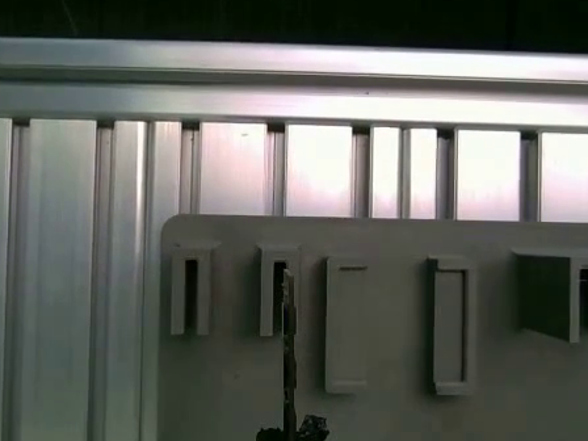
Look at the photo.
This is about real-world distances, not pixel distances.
Determine the distance from the point at (156, 104) to the point at (381, 78). -> 10.4 centimeters.
Checking: how far is the point at (156, 104) from my camera right now? -> 23.6 centimeters.
Less than 190 centimeters from the camera: is that where the point at (572, 19) is? Reply YES or NO. -> YES.
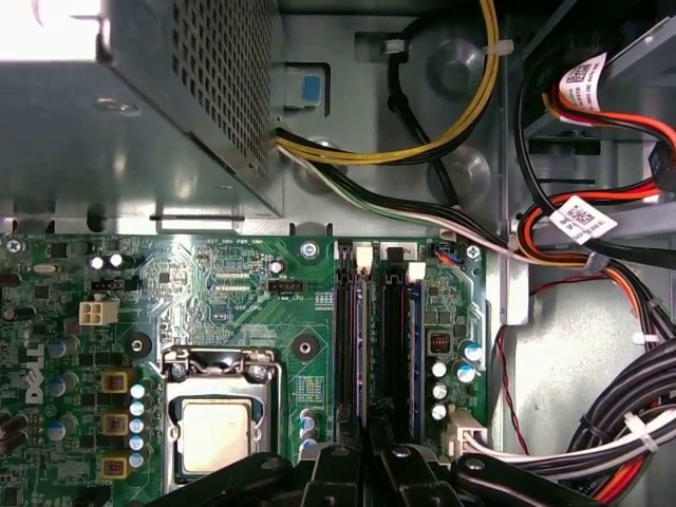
Determine the distance from the point at (279, 131) to the point at (504, 189). -> 10.6 centimeters.
Checking: how far is the point at (575, 55) from my camera right now? -> 12.9 centimeters.
Less than 10 centimeters from the camera: is that where the point at (411, 26) is? Reply YES or NO. -> NO.
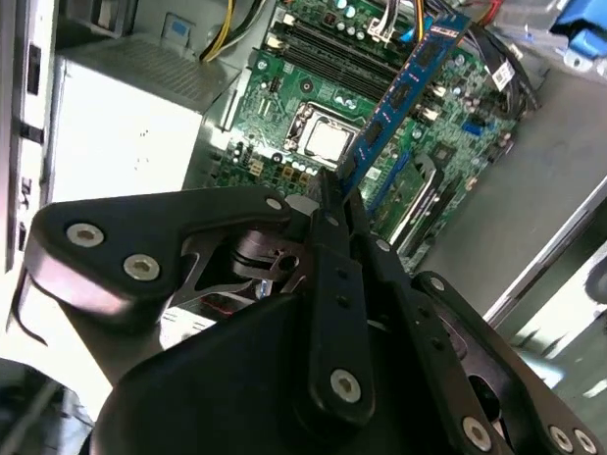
Determine the distance from the point at (138, 172) to the point at (147, 319). -> 18.8 centimeters.
Checking: how far is the point at (450, 77) from my camera right now? -> 33.7 centimeters.
Less than 14 centimeters from the camera: is that where the point at (115, 221) is? Reply YES or NO. -> YES.
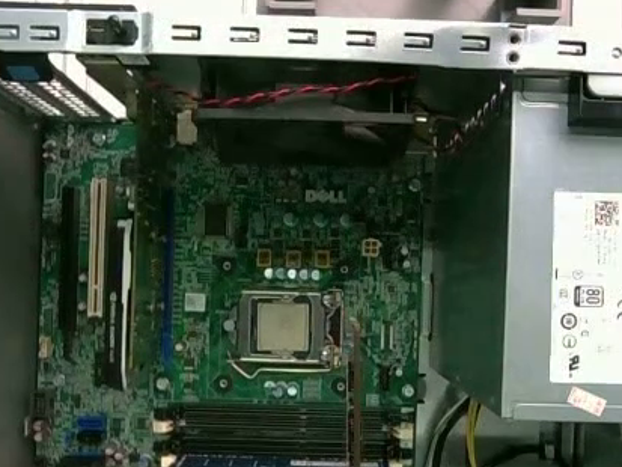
Determine the distance from the point at (339, 128) to the point at (149, 128). -> 11.5 centimeters.
Checking: how far is the point at (383, 312) from my camera right now? -> 37.9 centimeters.
Less than 50 centimeters from the camera: is that where the point at (339, 128) is? Reply YES or NO. -> YES.
